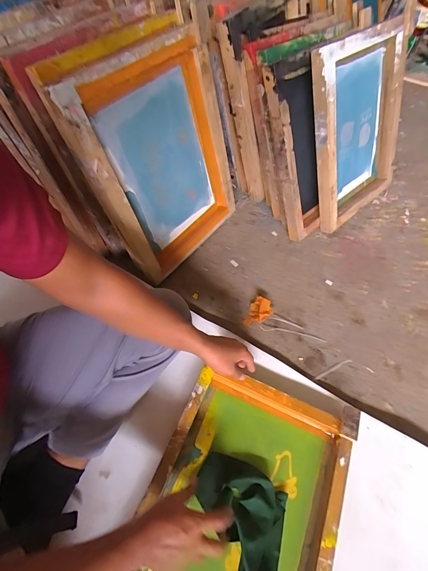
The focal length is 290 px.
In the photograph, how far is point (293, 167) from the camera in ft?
2.506

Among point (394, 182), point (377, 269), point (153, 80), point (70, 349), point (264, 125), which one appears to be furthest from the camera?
point (394, 182)

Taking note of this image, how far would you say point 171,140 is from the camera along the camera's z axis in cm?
70.5

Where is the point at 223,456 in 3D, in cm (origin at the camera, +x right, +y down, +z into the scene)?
(2.1, 35.6, 59.7)

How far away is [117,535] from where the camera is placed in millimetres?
408

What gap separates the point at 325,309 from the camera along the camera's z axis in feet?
2.593

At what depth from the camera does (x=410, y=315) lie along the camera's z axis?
0.801 meters

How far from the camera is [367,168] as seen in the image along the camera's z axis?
0.973 metres

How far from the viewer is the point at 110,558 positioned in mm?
385

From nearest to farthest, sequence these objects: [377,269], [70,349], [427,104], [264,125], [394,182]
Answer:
[70,349]
[264,125]
[377,269]
[394,182]
[427,104]

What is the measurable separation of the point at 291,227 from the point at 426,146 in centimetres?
78.5

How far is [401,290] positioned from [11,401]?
0.974m

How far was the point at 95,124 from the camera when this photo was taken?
1.712 feet

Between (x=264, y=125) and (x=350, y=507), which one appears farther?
(x=264, y=125)

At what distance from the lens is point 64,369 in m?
0.523

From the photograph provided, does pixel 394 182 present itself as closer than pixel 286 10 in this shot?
No

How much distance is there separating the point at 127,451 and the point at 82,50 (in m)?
0.744

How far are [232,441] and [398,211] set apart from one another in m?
0.923

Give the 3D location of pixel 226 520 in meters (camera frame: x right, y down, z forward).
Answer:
(0.020, 0.388, 0.473)

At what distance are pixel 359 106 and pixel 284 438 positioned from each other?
0.893m

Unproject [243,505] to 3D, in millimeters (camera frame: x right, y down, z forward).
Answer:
(56, 420, 547)

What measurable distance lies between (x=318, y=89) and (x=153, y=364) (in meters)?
0.734

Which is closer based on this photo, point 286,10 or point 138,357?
point 138,357
